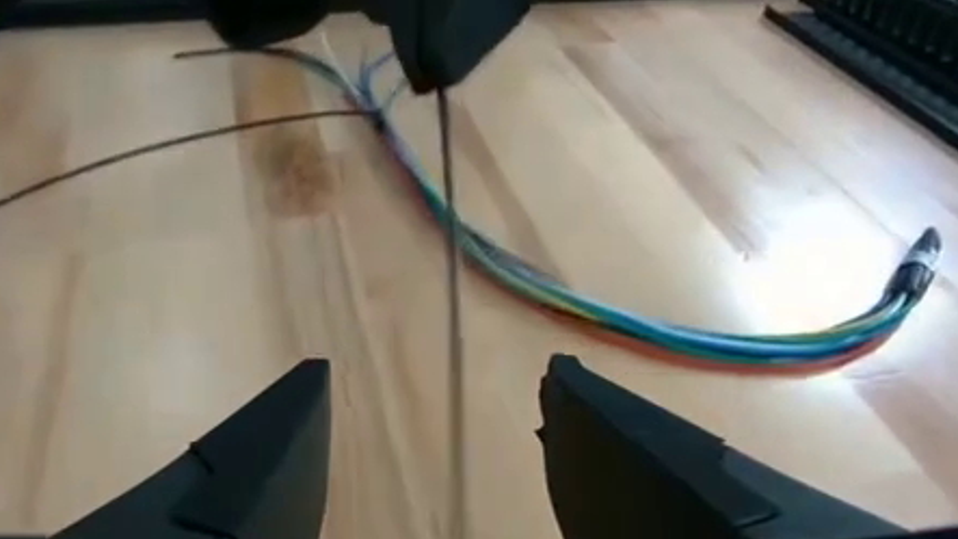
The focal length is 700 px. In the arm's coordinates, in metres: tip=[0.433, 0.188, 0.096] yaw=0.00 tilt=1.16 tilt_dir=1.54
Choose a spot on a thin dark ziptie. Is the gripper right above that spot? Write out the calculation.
Thin dark ziptie: pixel (453, 321)
Going straight down, the gripper lands: below the image
Error right in the image ~ 0.024 m
Error up in the image ~ 0.139 m
Image right, in the arm's axes = (cos(yaw), sin(yaw)) = (cos(0.00), sin(0.00)) = (1.000, 0.000)
Image up, in the arm's axes = (-sin(yaw), cos(yaw)) = (0.000, 1.000)
Move = error right * image right + error up * image up = 0.024 * (1.000, 0.000) + 0.139 * (0.000, 1.000) = (0.024, 0.139) m
New position = tip + move = (0.433, 0.188) + (0.024, 0.139) = (0.457, 0.327) m
Length of the move = sqrt(0.024**2 + 0.139**2) = 0.141 m
Lined up (within 0.02 m)? 0.141 >= 0.02, so no
